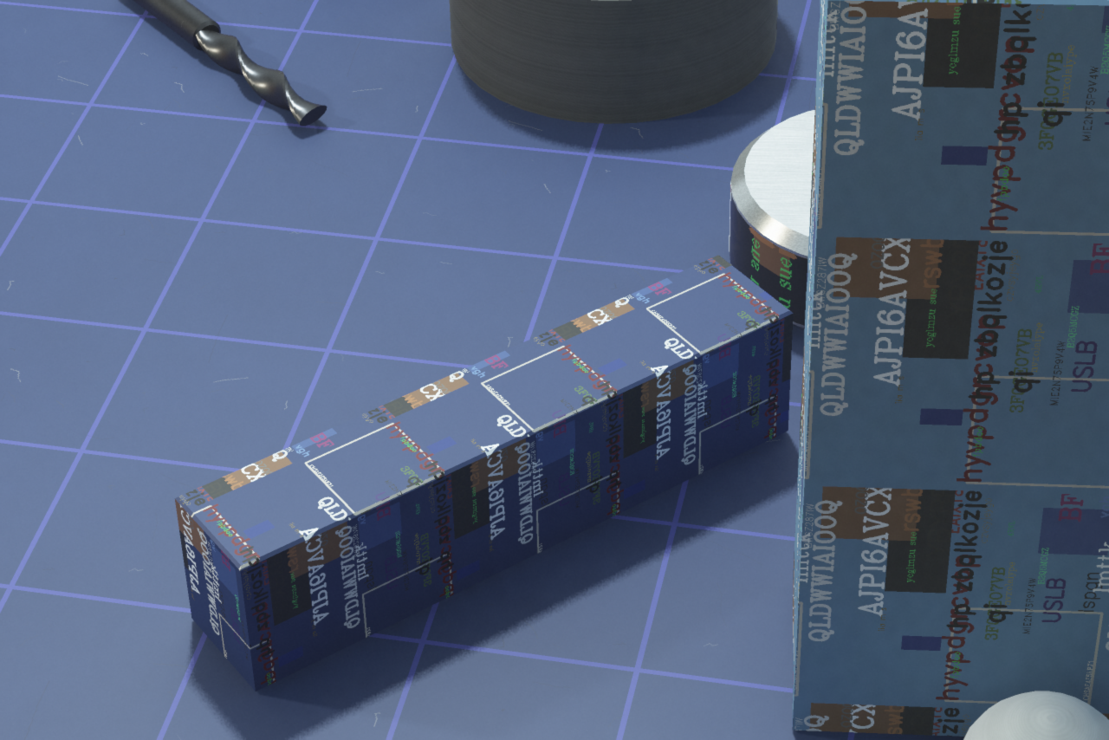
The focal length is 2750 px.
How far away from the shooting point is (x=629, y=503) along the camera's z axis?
0.774 metres

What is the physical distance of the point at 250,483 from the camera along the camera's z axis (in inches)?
28.35

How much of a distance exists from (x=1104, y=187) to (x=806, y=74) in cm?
36.1

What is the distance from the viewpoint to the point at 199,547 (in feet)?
2.346

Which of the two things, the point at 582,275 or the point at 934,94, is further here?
the point at 582,275

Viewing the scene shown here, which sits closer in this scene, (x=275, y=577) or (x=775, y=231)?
(x=275, y=577)

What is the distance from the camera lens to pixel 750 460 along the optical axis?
792 mm

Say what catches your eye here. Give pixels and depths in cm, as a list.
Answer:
- box (483, 469): 73.0 cm

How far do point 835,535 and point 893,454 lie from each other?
0.029 meters

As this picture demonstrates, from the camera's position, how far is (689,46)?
915 millimetres

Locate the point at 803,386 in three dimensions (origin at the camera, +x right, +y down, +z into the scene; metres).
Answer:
(0.063, 0.004, 0.692)

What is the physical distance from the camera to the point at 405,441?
732 millimetres

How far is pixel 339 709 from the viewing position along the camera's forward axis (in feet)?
2.355

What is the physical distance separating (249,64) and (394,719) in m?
0.308

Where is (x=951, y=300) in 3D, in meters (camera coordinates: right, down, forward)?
(0.089, -0.016, 0.618)

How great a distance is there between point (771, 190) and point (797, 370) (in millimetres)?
56

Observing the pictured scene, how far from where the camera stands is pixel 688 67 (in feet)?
3.019

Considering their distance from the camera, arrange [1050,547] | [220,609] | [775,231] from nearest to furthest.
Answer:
1. [1050,547]
2. [220,609]
3. [775,231]
